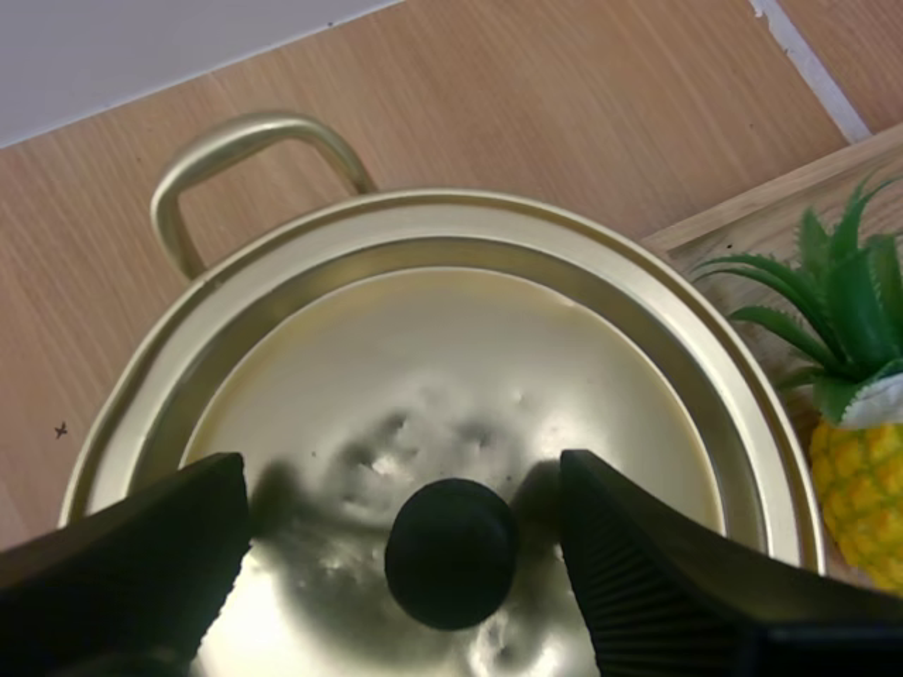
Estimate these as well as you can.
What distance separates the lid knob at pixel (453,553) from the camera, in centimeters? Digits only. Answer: 10.7
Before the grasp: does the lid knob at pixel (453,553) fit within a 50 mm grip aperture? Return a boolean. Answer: true
